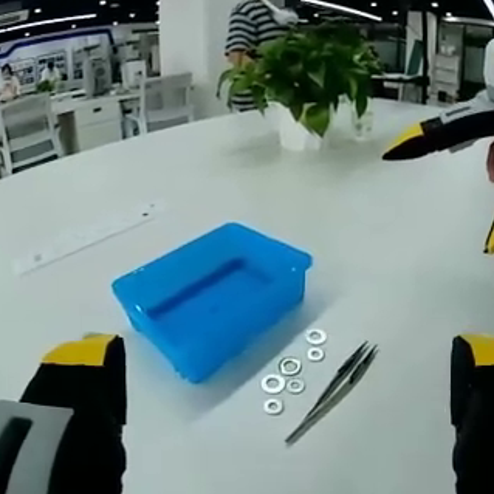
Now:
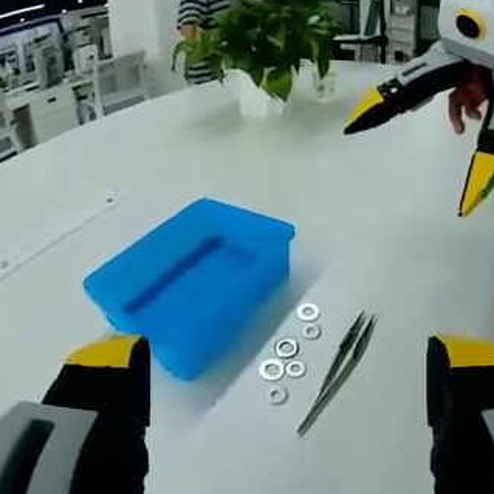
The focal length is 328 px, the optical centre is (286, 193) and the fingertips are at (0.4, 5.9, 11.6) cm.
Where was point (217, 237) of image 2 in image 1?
[240, 259]
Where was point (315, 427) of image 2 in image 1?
[305, 439]
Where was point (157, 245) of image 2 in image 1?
[184, 260]
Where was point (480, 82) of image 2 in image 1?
out of view
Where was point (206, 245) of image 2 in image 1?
[229, 265]
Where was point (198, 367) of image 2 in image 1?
[207, 373]
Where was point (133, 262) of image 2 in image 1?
[161, 272]
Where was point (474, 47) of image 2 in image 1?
out of view
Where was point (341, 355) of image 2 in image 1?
[338, 378]
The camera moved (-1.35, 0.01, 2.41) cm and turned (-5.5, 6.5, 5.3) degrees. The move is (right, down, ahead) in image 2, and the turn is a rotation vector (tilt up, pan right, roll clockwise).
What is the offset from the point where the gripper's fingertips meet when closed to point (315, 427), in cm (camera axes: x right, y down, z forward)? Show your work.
Match in image 1: (305, 439)
Lens distortion: too large to triangulate
Depth by eye ≈ 17.9 cm
Right of the camera ≈ 1.9 cm
Down from the camera ≈ 15.8 cm
From the fingertips = (right, down, depth) − fingertips = (1.9, 15.8, 17.9) − (0.4, 5.9, 11.6) = (1.5, 9.9, 6.3) cm
Between the fingers? no
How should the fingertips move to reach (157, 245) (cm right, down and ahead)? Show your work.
Match in image 1: (184, 260)
Lens distortion: small
Corrected for the turn = (184, 260) rotated by (5.5, -6.5, -5.3) degrees = (149, 241)
Parallax in x = 149 − 157 = -8 px, too small to triangulate
Depth by eye ≈ 30.3 cm
Right of the camera ≈ -12.8 cm
Down from the camera ≈ 5.2 cm
From the fingertips = (right, down, depth) − fingertips = (-12.8, 5.2, 30.3) − (0.4, 5.9, 11.6) = (-13.2, -0.7, 18.7) cm
Between the fingers? no
